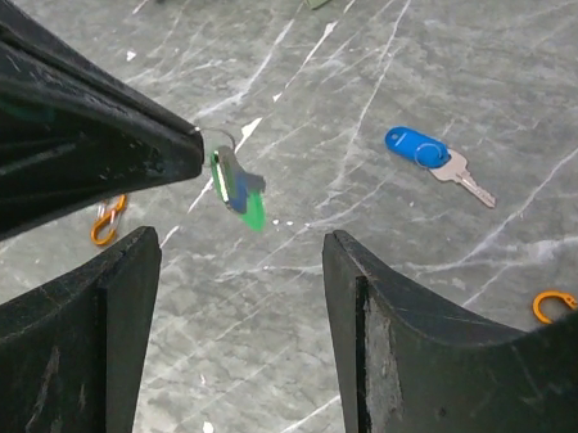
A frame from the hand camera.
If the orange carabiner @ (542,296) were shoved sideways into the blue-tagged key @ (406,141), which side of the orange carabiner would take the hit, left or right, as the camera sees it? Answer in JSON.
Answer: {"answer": "left"}
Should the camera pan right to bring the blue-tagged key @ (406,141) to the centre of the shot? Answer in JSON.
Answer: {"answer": "yes"}
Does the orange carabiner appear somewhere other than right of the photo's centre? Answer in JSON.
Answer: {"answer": "no"}
